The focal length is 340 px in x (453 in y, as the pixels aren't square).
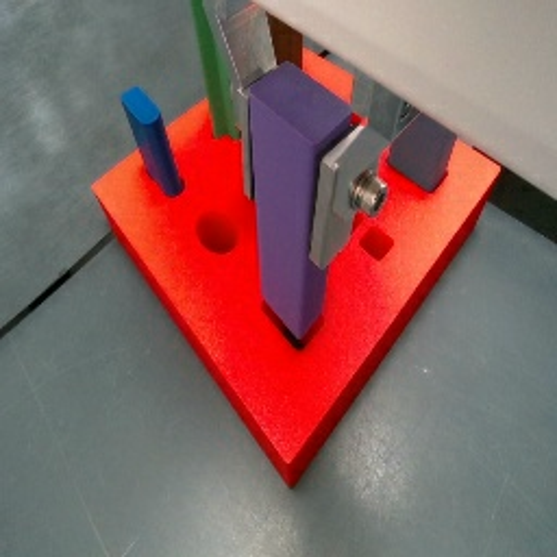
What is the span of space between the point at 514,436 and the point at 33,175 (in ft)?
1.274

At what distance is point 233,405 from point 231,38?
0.172 metres

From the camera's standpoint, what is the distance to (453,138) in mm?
225

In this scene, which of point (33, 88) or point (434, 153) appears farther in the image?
point (33, 88)

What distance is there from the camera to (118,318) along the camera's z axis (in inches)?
10.98

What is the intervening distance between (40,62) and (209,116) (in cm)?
14.1

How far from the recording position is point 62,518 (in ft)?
0.704

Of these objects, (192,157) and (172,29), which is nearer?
(192,157)

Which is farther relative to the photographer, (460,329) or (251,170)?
(460,329)

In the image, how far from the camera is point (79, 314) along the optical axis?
28.3cm

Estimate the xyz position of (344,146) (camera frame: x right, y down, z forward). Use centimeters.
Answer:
(2.4, -3.3, 11.2)

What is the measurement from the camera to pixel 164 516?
211 mm

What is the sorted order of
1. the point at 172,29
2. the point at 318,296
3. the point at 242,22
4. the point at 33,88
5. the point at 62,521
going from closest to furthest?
the point at 242,22 < the point at 318,296 < the point at 62,521 < the point at 33,88 < the point at 172,29

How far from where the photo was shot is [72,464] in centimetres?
23.0

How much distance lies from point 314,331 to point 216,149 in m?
0.151

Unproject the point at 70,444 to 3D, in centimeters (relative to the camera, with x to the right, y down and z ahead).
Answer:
(-14.0, 8.6, 23.5)

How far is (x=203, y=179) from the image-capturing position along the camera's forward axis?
0.273m

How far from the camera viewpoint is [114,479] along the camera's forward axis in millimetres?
223

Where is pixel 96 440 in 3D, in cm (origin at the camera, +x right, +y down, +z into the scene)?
(-12.2, 8.4, 23.6)

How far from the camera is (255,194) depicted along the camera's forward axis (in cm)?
15.4

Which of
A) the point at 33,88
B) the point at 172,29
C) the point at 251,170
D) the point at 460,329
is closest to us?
the point at 251,170

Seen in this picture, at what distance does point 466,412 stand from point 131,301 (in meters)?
0.261

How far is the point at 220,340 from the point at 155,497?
89 mm
